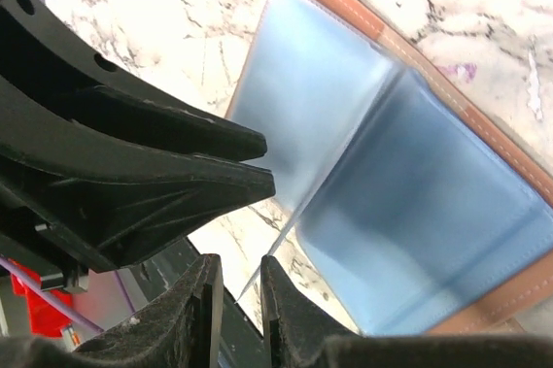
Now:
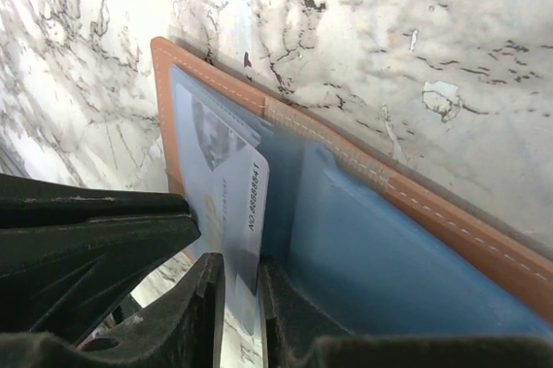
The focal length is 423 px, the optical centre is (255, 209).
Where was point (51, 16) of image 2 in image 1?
out of view
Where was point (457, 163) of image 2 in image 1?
out of view
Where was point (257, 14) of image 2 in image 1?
out of view
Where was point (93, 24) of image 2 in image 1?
out of view
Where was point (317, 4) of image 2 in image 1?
out of view
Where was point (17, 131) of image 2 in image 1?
hidden
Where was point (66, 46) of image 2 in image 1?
out of view
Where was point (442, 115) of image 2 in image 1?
out of view
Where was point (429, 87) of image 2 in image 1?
out of view
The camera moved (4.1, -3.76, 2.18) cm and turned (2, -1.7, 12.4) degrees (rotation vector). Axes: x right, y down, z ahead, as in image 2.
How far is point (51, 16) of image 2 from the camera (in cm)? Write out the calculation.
Match in image 1: out of view, so can't triangulate
Estimated depth ~ 24.1 cm
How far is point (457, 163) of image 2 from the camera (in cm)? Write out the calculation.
Match in image 1: out of view, so can't triangulate
Estimated depth ~ 8.8 cm
